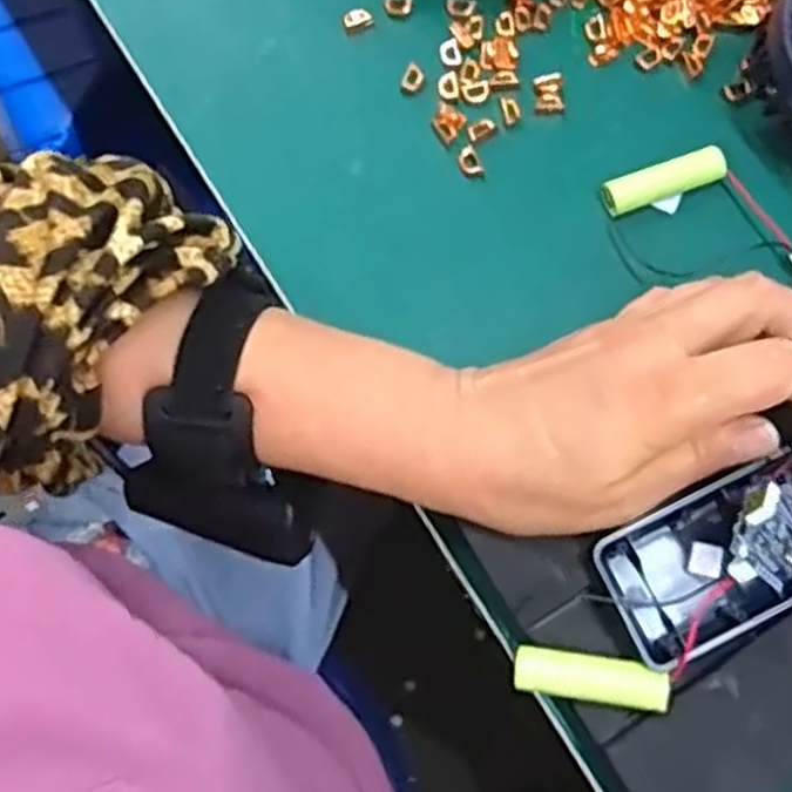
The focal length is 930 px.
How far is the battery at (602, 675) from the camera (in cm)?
31.0
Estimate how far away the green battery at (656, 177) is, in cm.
38.4
